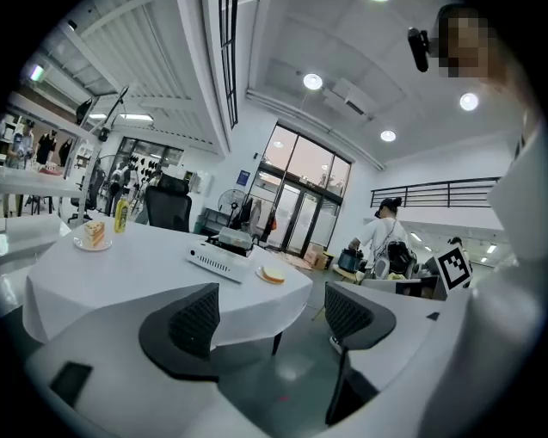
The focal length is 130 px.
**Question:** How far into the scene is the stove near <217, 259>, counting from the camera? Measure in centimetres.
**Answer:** Roughly 46.3 centimetres.

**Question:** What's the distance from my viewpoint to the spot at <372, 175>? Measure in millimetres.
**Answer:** The spot at <372, 175> sits about 4930 millimetres away.

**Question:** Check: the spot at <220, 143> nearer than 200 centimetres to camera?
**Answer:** no

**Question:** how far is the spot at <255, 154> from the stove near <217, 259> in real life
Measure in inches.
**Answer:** Straight line: 164.9 inches.

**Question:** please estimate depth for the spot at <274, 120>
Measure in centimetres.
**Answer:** About 405.0 centimetres.

